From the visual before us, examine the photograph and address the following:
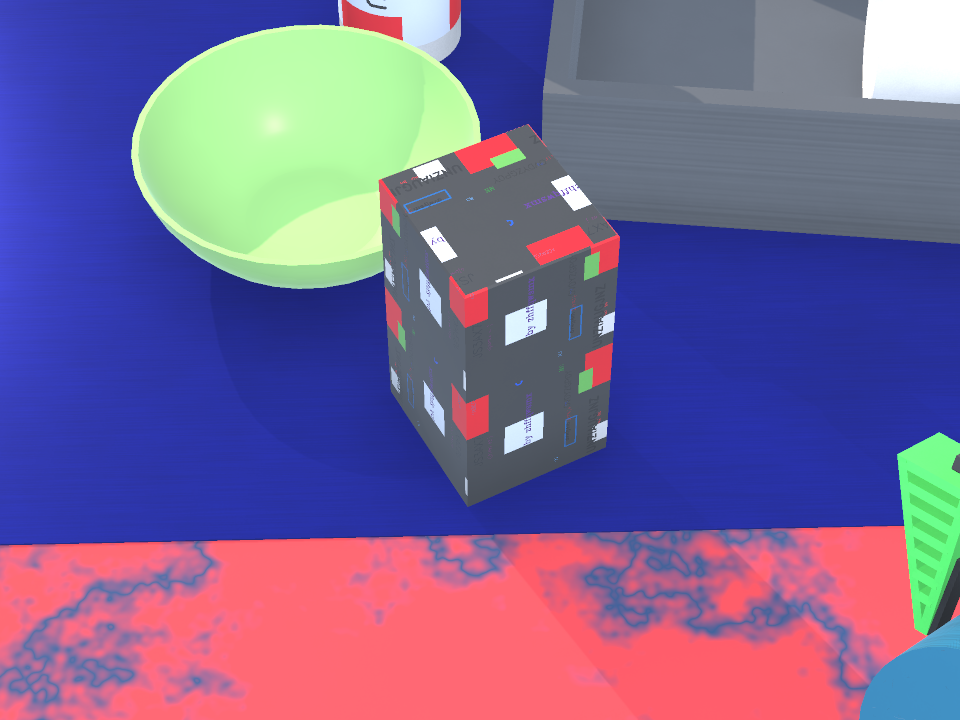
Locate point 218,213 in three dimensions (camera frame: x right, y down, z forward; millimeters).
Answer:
(-119, -67, 945)

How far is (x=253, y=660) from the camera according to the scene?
0.798 meters

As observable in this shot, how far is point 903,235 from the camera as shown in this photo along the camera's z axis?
3.083ft

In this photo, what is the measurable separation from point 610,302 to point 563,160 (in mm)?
149

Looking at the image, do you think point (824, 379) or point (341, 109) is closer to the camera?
point (824, 379)

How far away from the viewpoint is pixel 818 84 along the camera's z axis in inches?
39.62

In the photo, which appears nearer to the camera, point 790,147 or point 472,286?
point 472,286

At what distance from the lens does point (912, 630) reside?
2.643ft

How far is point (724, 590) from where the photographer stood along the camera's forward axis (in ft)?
2.684

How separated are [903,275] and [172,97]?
0.340 metres

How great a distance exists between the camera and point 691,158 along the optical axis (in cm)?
91.7

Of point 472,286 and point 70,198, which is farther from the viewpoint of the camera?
point 70,198

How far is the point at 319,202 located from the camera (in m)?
0.954

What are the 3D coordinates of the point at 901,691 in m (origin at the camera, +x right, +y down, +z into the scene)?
(0.135, 0.106, 0.661)

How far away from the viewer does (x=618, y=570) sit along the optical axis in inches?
32.47

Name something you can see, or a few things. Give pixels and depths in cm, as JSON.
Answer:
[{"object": "bowl", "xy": [294, 148], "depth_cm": 97.3}]

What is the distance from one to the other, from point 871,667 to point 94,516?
31.6 centimetres

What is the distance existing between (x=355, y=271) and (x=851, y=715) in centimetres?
27.5
